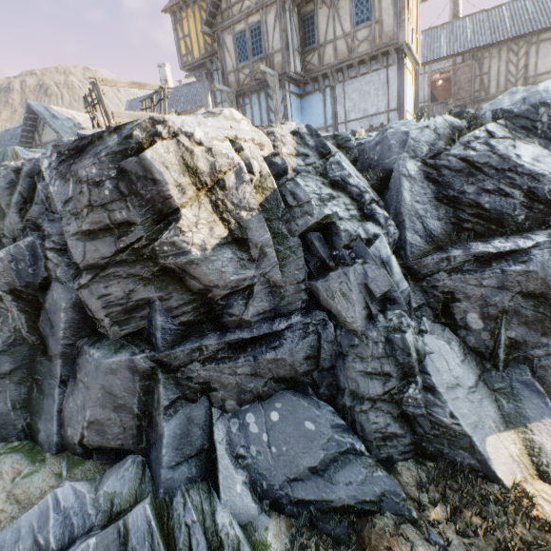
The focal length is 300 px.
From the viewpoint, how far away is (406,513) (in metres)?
5.49

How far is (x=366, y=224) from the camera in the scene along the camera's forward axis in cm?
712

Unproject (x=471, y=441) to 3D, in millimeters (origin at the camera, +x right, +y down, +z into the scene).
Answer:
(3831, 3247, 6098)

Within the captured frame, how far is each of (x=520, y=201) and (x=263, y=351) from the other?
7582mm

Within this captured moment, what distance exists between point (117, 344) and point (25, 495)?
3435mm

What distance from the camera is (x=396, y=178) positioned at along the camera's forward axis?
8.12 metres

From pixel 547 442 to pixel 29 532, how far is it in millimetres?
10090

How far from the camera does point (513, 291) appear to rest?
7154 millimetres

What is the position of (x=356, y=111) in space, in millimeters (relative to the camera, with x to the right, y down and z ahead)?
(3828, -7789, 14654)

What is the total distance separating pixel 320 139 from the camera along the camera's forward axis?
7.84m

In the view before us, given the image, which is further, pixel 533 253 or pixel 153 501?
pixel 533 253

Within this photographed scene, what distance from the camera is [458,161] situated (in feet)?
26.8

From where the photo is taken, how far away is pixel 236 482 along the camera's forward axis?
596cm

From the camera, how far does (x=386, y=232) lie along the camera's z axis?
294 inches

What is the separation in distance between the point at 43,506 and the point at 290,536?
469 cm

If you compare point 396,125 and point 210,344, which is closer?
point 210,344

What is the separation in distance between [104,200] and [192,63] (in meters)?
16.9

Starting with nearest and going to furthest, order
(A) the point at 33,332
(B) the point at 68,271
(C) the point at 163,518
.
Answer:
1. (C) the point at 163,518
2. (B) the point at 68,271
3. (A) the point at 33,332

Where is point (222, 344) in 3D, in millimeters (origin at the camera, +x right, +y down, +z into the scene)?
(-1131, 1465, 6376)

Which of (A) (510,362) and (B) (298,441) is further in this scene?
(A) (510,362)

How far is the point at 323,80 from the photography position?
1492 centimetres

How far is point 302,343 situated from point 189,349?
7.78 ft

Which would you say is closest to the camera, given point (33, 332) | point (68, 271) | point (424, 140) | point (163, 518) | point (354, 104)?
point (163, 518)
